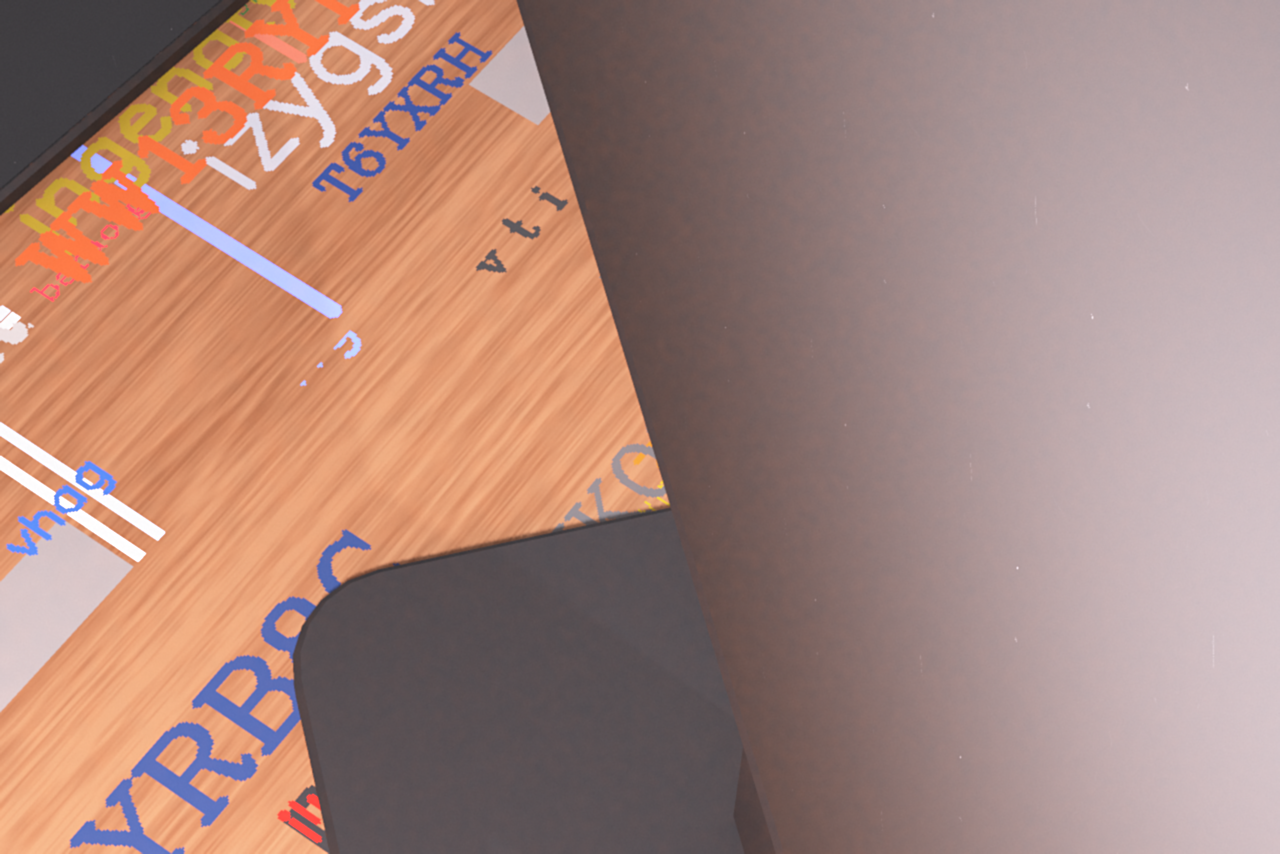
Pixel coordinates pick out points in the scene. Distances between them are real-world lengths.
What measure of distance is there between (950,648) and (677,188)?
14.9cm

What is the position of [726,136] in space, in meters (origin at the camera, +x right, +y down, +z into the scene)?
(0.014, -0.047, 0.459)

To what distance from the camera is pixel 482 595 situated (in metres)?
0.68

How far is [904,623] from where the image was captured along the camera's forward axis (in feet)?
1.34

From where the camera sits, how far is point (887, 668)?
424 mm

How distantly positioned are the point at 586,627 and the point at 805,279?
0.26 metres

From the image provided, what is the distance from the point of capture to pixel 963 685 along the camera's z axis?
0.38 meters

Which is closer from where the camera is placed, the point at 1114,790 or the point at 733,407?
the point at 1114,790

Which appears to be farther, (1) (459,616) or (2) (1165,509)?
(1) (459,616)

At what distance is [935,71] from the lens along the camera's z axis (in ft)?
1.10

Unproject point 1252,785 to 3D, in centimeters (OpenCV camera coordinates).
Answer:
(6.0, 3.5, 27.9)

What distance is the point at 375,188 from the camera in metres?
0.75

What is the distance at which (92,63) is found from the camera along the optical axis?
76.1 cm

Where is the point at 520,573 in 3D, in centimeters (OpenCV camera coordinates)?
(-2.8, 3.5, 68.4)

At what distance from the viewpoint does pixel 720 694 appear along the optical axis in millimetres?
668

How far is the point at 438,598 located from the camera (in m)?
0.68

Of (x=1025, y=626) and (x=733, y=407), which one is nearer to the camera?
(x=1025, y=626)

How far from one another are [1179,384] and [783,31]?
0.472 ft

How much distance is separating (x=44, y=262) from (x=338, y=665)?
14.5 cm

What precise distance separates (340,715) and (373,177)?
6.35 inches

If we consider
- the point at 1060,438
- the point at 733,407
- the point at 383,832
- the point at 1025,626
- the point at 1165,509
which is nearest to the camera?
the point at 1165,509

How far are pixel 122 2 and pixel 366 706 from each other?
223 millimetres

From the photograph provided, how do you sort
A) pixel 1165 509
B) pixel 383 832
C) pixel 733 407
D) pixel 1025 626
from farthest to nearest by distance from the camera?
pixel 383 832 > pixel 733 407 > pixel 1025 626 > pixel 1165 509
